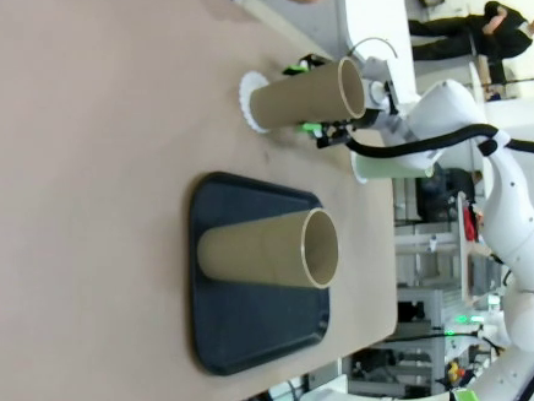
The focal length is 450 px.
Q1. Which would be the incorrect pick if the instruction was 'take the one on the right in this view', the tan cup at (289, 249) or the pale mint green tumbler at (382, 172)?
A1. the tan cup

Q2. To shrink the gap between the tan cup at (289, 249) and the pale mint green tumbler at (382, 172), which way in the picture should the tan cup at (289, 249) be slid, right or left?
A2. right

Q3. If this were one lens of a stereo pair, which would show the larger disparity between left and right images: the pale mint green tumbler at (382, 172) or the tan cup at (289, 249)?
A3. the tan cup

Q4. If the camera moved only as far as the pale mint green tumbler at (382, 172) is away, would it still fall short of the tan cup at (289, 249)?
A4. no

